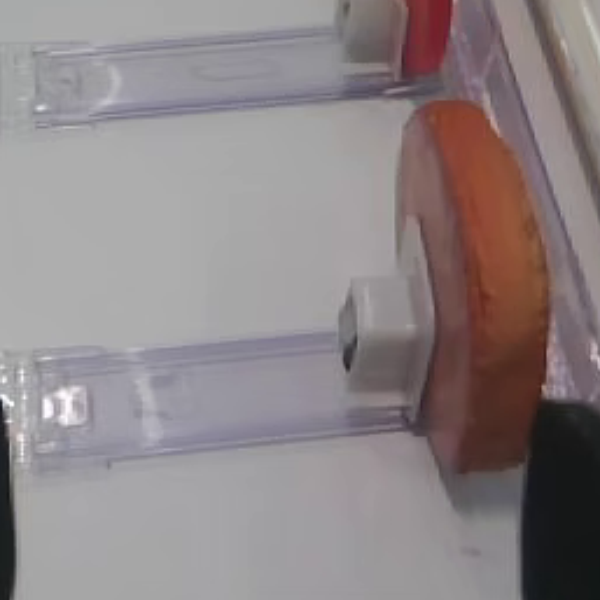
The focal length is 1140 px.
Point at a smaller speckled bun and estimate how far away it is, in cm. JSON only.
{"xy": [461, 183], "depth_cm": 25.9}
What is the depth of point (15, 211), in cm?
39.3
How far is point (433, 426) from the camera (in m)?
0.312
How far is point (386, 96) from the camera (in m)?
0.413
